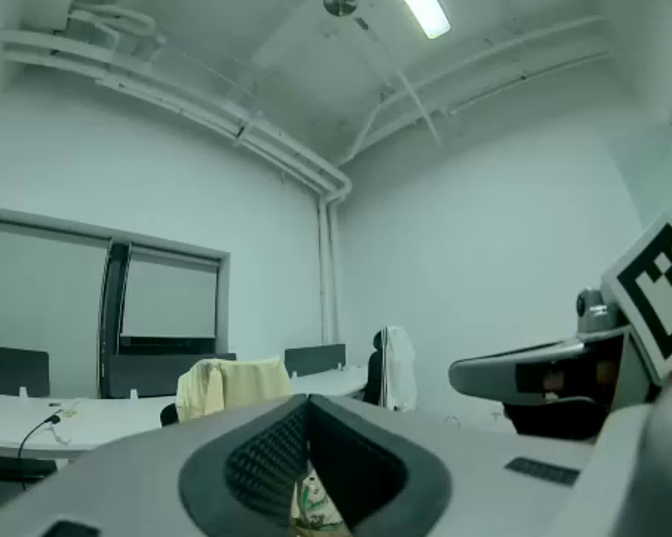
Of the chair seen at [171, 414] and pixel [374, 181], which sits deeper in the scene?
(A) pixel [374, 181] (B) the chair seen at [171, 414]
A
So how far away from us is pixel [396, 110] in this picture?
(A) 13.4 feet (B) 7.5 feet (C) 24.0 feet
B
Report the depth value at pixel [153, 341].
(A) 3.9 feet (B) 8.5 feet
A
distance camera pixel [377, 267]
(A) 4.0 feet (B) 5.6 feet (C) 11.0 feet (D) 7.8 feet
D
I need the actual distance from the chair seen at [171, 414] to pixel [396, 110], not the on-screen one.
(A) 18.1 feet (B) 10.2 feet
B
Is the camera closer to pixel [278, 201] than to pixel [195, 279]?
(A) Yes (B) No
B
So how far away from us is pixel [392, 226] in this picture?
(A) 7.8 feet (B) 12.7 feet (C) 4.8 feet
A
